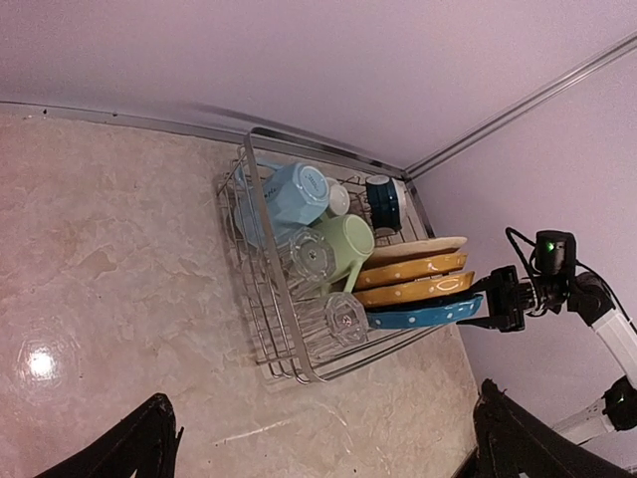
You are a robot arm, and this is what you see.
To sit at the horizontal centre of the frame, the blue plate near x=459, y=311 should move left.
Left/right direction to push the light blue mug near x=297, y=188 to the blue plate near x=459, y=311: right.
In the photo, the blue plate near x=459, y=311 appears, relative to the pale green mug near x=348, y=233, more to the right.
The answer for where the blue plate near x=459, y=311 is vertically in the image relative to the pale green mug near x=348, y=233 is down.
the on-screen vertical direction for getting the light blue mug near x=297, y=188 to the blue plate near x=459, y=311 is down
